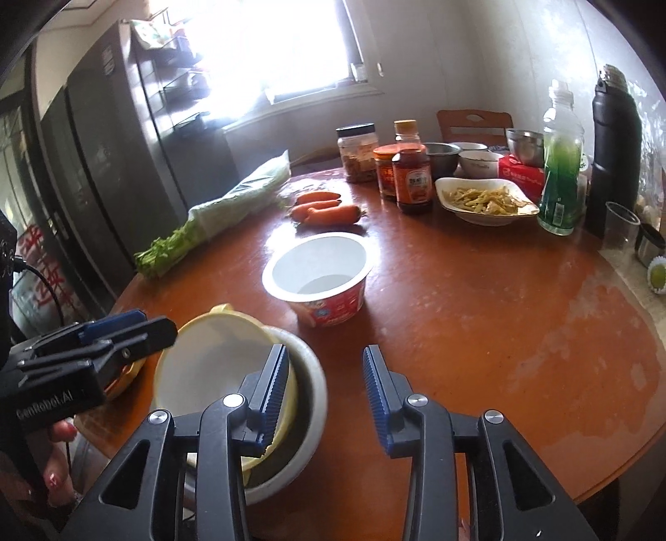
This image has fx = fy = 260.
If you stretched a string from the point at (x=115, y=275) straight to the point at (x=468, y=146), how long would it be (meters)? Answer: 1.823 m
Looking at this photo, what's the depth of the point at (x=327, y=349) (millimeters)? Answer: That's 228 mm.
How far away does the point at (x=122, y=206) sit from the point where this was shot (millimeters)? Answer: Close to 853 mm.
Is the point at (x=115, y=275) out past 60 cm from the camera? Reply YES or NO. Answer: YES.
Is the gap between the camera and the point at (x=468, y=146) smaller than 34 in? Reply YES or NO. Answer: YES.
